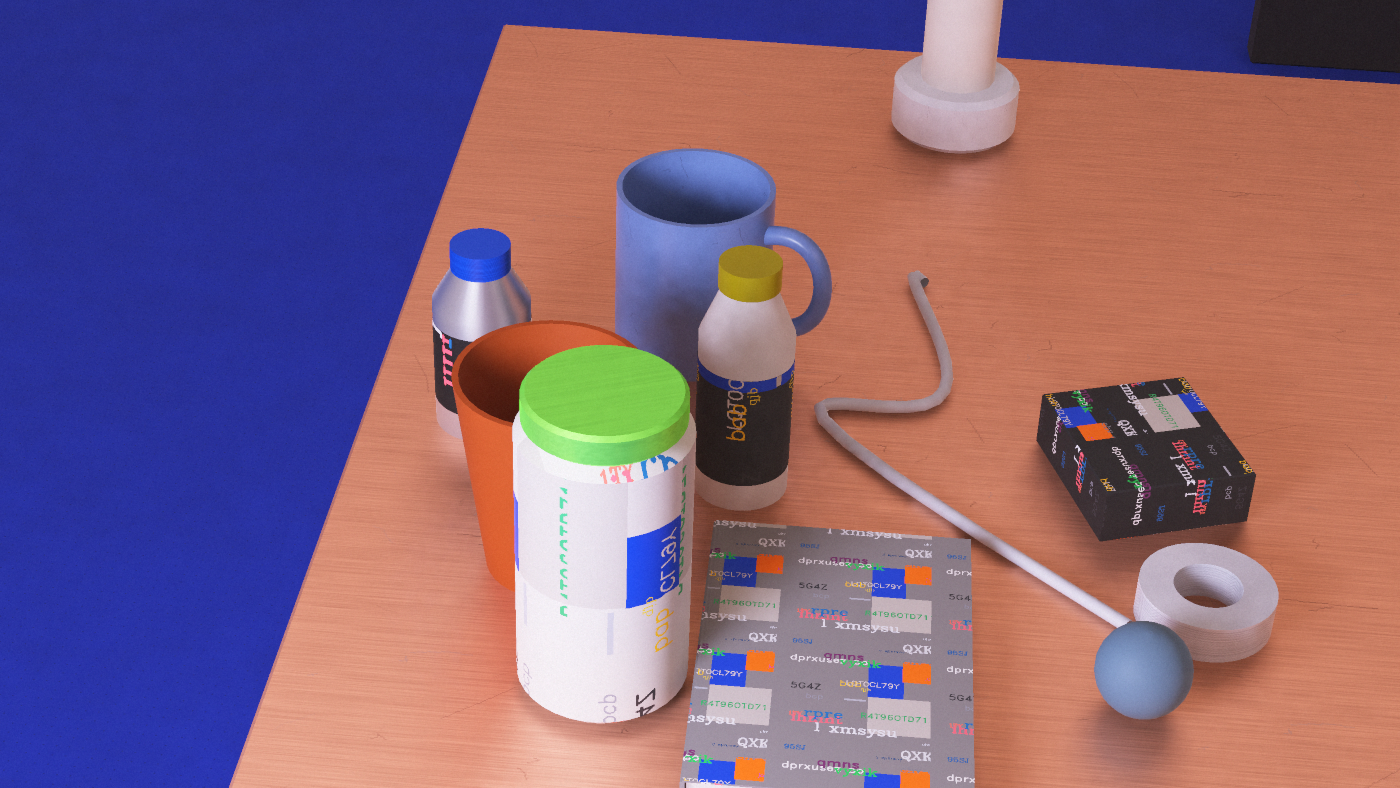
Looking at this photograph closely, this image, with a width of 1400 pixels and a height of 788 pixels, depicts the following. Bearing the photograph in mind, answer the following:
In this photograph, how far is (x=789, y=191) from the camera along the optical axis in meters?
1.42

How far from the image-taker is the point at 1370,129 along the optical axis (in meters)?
1.51

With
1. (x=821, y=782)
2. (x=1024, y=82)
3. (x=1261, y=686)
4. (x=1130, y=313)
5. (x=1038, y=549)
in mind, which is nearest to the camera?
(x=821, y=782)

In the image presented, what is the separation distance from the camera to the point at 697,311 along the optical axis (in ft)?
4.02

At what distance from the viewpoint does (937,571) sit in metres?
1.10

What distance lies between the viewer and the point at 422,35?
3.16m

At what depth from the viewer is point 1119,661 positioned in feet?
3.35

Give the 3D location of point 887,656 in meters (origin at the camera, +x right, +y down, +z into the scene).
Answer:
(0.083, 0.116, 1.045)

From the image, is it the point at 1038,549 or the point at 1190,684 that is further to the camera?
the point at 1038,549

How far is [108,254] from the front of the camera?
2681mm

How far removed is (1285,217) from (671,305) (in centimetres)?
41.2

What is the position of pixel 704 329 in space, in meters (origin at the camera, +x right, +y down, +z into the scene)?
(0.002, -0.030, 1.119)

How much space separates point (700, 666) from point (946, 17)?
0.55m

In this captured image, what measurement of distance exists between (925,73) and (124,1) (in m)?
2.01

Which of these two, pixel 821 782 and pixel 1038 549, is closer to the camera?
pixel 821 782

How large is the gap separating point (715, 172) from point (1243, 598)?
1.210 ft

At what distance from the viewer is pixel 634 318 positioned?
124.3 centimetres

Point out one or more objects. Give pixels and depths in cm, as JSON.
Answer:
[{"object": "jar", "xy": [603, 532], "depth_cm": 96.3}, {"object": "bottle", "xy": [745, 384], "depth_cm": 111.6}]
